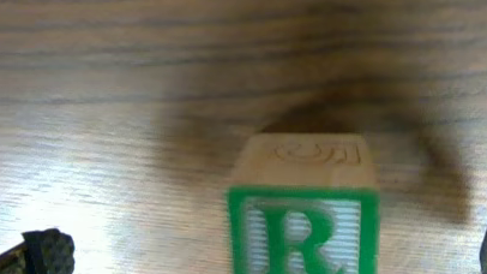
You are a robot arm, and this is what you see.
Input: Which direction and how far sideways to align the fingertips with the cube at (304,196)? (Unit: centimetres)
Output: 0.8 to the right
Input: Find the gripper-frame vertical offset from the pointing axis to the cube at (304,196). (Unit: centimetres)
Output: 2.4 up
